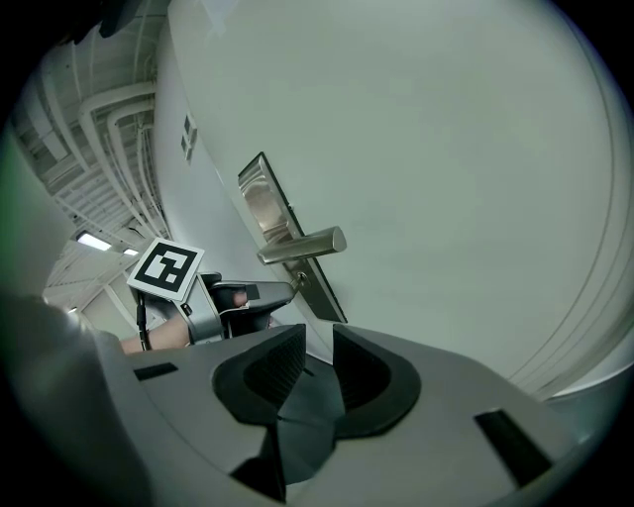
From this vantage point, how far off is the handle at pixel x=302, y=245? 14.2 centimeters
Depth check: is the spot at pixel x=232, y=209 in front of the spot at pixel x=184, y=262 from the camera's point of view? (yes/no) No
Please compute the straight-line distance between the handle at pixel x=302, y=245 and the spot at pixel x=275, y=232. 10.5 centimeters
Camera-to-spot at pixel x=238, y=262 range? 68.0 centimeters
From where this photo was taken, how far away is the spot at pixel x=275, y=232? 23.0 centimeters
